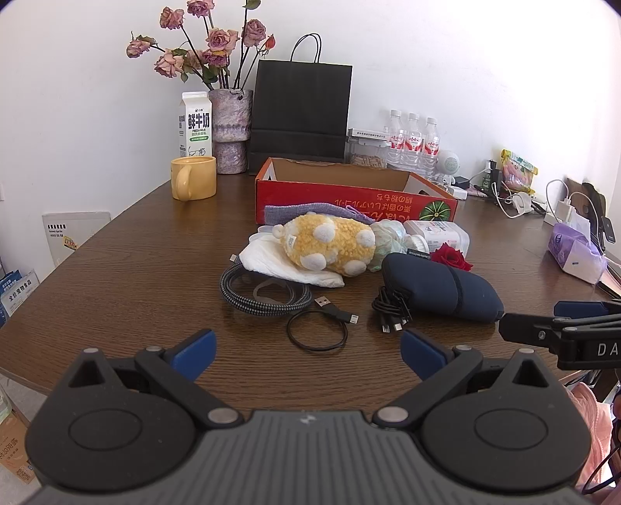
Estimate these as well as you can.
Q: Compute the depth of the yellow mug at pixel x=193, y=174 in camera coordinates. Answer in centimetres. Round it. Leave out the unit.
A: 51
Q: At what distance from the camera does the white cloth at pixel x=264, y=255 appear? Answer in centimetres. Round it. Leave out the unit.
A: 27
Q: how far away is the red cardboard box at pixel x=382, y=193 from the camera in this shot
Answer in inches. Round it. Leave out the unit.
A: 16
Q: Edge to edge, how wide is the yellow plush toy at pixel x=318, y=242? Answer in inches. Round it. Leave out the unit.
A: 2
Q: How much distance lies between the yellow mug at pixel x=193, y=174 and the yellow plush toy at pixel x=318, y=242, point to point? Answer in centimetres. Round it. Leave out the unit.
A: 36
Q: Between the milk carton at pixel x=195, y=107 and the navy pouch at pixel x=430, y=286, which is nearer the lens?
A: navy pouch
